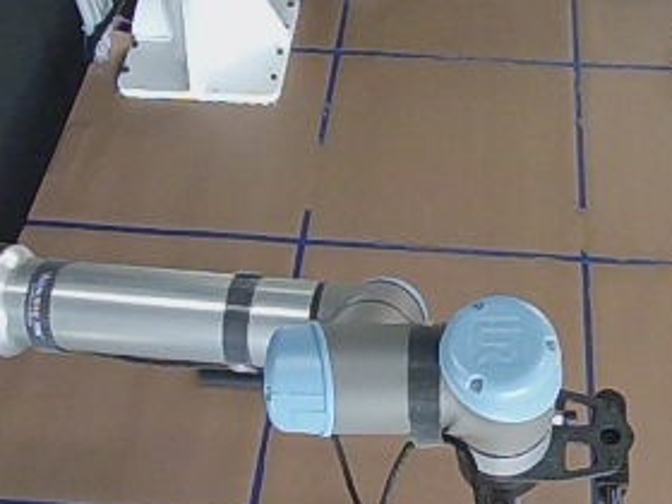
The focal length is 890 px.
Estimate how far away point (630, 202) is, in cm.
129.8
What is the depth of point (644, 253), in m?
1.244
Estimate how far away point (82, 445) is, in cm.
108.0
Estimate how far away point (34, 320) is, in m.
0.716
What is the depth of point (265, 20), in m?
1.422
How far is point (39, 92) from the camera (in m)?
1.515
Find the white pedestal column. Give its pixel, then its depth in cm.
(205, 27), 138.1 cm
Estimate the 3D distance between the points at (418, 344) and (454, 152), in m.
0.811
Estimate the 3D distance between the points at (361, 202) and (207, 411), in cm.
38.2
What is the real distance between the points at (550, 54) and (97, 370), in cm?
87.2
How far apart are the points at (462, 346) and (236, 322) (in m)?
0.229
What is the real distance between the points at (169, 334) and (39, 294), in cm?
11.0
